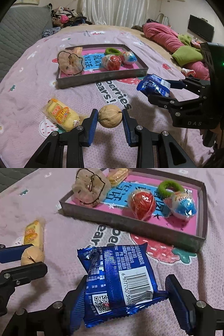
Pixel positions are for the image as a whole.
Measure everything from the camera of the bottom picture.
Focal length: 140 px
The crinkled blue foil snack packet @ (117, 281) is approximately 53mm in width.
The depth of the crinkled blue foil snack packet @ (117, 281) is 98mm.
